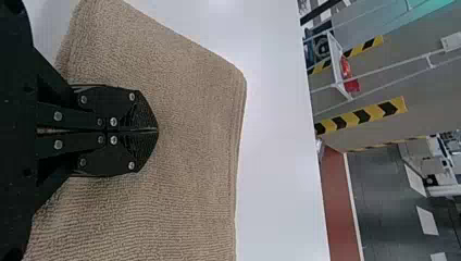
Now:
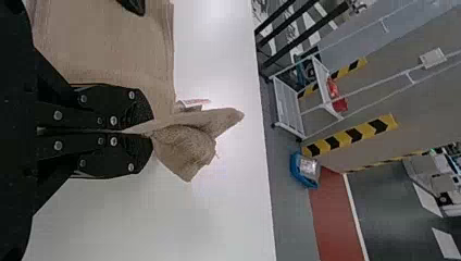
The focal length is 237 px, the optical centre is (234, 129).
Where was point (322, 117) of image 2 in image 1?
[332, 97]
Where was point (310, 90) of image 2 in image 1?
[320, 68]
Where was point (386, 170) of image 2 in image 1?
[382, 151]
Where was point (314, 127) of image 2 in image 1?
[323, 106]
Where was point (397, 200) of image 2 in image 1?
[389, 180]
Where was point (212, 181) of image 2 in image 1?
[280, 168]
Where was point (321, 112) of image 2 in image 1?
[331, 91]
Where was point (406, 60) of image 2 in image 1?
[426, 41]
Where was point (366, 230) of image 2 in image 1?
[361, 209]
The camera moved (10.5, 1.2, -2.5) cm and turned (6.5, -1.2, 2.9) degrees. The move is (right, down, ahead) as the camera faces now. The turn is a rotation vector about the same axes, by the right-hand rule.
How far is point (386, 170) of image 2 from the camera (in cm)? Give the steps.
Match in image 1: (382, 151)
Lens distortion: small
With the camera's turn undone = (382, 151) rotated by (-6.5, 1.2, -2.9) degrees = (393, 171)
Shift in x = 393 − 386 = 7 px, too small to triangulate
Estimated depth ≈ 426.2 cm
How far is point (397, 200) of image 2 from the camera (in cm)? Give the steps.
Match in image 1: (389, 180)
Lens distortion: small
With the camera's turn undone = (389, 180) rotated by (-6.5, 1.2, -2.9) degrees = (404, 201)
Shift in x = 404 − 397 = 7 px, too small to triangulate
Estimated depth ≈ 396.3 cm
